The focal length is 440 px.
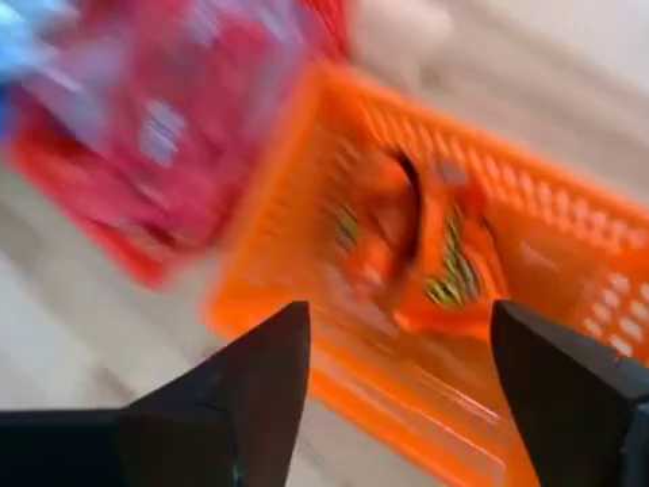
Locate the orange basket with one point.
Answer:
[601,272]

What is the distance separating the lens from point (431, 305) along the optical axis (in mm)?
187

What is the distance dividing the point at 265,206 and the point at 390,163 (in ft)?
0.180

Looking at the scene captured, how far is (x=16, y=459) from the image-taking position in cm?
3.8

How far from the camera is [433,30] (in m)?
0.207

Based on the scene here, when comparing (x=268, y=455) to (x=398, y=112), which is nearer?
(x=268, y=455)

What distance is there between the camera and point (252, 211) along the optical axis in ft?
0.573

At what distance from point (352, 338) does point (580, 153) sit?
137 mm

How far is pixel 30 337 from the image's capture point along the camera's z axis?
29.6 cm

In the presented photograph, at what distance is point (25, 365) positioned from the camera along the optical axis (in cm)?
29.8

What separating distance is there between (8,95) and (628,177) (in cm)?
30.7

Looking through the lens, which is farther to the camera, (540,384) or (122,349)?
(122,349)

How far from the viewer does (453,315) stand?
0.187 meters

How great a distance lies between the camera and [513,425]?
0.190 m

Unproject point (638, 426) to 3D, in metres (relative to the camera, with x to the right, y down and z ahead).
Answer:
(0.041, 0.024, 0.054)

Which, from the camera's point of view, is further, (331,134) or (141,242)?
(141,242)

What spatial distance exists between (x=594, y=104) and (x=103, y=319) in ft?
0.948

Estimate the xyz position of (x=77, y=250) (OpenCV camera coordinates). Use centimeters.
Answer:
(-15.1, 0.5, 28.3)
